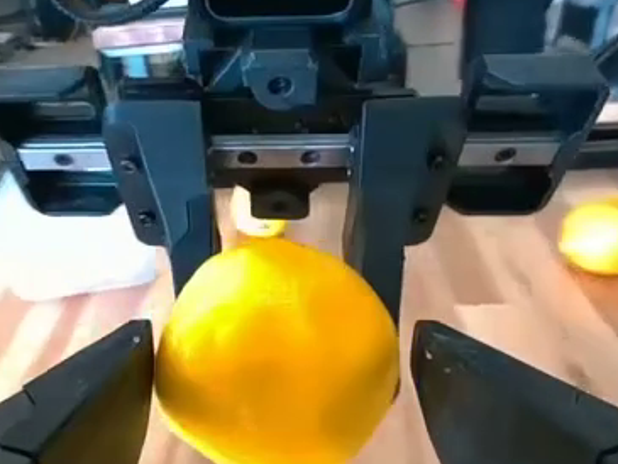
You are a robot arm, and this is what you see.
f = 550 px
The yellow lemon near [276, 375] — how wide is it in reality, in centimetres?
4.3 cm wide.
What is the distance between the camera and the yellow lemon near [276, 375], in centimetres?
The depth is 9.3 cm.
